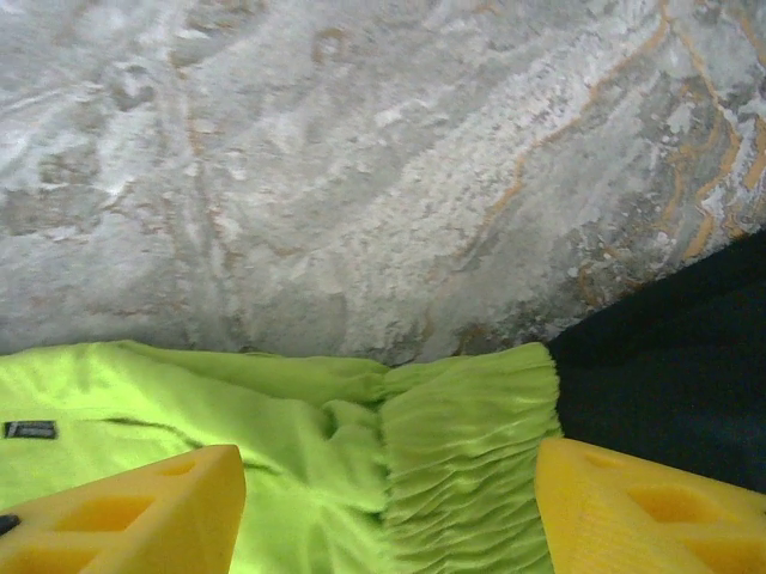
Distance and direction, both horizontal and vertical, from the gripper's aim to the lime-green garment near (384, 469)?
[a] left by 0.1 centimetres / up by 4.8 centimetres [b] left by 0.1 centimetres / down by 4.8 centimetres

b

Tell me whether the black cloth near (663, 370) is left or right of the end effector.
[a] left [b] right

b

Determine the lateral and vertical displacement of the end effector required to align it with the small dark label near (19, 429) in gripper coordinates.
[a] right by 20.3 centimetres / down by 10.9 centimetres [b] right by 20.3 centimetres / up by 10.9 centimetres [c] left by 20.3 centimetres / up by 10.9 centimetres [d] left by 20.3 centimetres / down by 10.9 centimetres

d

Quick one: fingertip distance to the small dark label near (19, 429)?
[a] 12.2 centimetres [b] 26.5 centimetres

b

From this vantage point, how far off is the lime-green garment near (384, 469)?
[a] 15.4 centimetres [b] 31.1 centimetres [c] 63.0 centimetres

a

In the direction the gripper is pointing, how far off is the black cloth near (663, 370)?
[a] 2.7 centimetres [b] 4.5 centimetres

b

